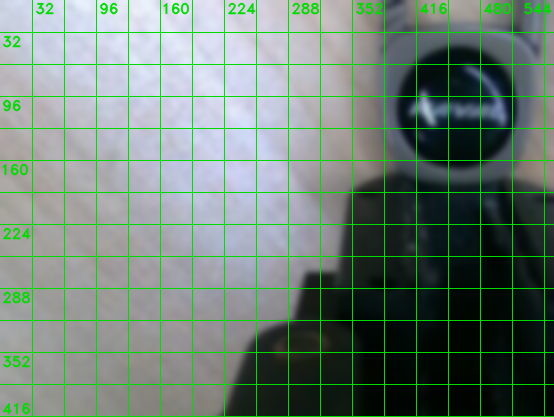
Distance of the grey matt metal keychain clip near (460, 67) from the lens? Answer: 0.080 metres
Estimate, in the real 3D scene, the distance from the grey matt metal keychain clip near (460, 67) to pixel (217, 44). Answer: 0.038 metres
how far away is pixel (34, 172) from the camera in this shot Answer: 0.114 metres
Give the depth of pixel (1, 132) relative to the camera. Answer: 0.113 metres
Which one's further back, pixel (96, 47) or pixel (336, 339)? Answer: pixel (96, 47)
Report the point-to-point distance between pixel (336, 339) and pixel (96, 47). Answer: 0.059 metres
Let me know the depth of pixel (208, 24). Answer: 0.103 metres
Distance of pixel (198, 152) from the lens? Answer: 0.108 metres
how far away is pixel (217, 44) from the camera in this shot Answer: 0.103 metres
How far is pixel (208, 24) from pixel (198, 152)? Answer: 0.018 metres
